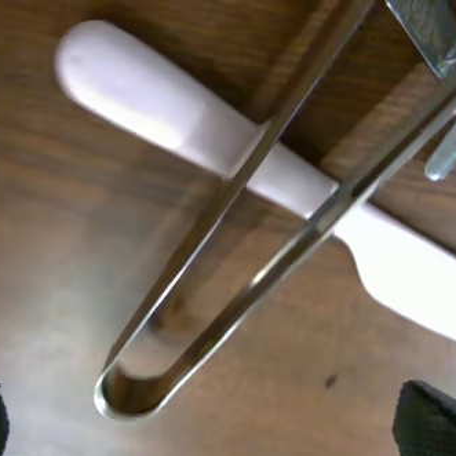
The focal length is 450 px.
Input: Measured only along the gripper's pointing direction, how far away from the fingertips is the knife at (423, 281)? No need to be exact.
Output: Projected onto the approach axis, the distance from the fingertips to the knife at (423, 281) comes to 4 cm.
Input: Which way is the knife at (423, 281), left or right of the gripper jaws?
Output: From the hand's current position, the knife at (423, 281) is to the right.
